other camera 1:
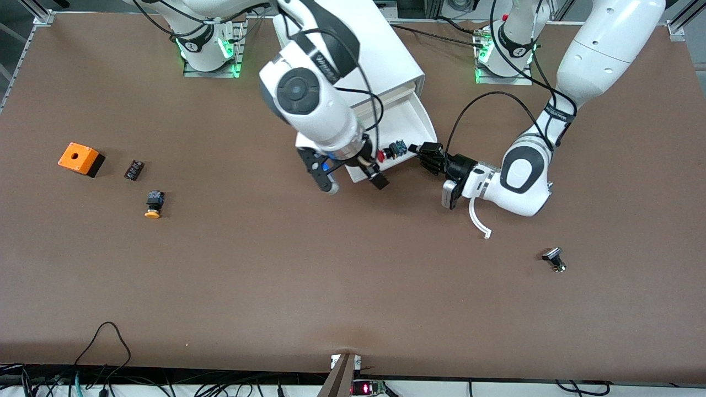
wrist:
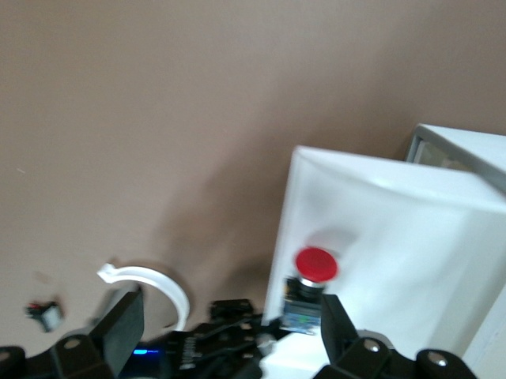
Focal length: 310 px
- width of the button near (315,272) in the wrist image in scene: 1.5in
